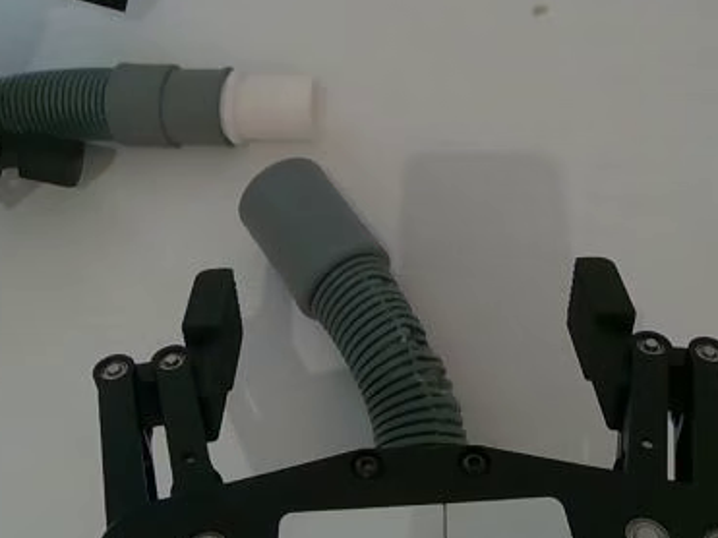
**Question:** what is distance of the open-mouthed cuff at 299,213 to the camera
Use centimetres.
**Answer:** 19.9 centimetres

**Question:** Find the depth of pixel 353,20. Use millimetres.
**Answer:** 256 millimetres

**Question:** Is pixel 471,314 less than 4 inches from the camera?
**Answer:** no

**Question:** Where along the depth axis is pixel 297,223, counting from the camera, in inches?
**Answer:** 7.8 inches

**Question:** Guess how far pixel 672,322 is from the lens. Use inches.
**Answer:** 7.7 inches

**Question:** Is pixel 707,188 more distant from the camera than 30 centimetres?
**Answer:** no

